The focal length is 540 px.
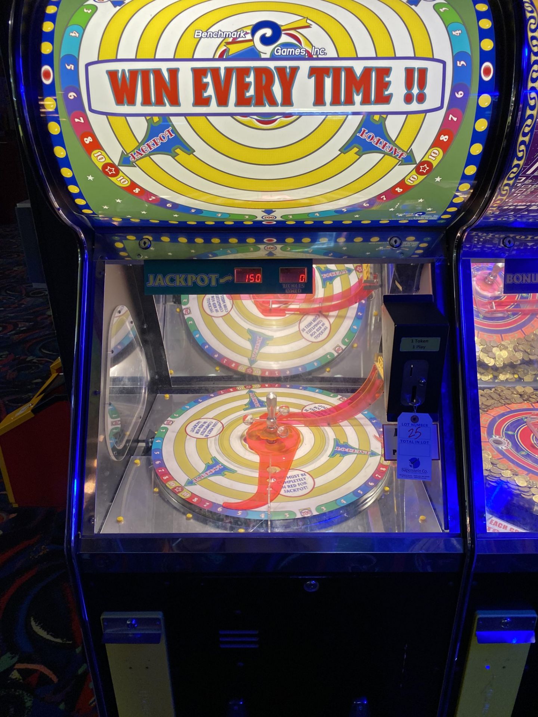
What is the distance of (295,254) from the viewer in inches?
44.8

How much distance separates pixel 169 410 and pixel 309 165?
2.73 feet

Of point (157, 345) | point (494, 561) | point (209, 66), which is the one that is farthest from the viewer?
point (157, 345)

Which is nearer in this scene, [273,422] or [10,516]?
[273,422]

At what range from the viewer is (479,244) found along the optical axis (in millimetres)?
1112

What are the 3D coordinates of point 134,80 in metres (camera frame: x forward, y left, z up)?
(0.88, 0.22, 0.46)

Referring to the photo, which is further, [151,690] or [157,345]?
[157,345]

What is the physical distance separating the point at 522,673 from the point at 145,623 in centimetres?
85

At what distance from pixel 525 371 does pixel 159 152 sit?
117cm

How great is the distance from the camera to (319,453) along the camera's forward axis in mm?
1324

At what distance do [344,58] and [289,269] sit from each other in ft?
1.37

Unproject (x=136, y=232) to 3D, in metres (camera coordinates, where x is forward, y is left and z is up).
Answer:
(1.11, 0.27, 0.26)

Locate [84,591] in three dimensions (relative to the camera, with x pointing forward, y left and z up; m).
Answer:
(1.14, 0.39, -0.50)

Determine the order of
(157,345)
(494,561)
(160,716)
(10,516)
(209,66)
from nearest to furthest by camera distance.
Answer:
(209,66) → (494,561) → (160,716) → (157,345) → (10,516)

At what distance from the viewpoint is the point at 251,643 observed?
123cm

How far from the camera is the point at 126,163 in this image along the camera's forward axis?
954 millimetres

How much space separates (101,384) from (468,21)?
38.2 inches

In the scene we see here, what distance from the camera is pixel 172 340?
62.1 inches

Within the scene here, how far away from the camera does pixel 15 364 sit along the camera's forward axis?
13.1ft

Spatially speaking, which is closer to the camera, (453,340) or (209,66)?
(209,66)

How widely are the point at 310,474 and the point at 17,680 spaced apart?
1383mm

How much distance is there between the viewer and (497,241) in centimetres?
111

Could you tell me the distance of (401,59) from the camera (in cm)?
88
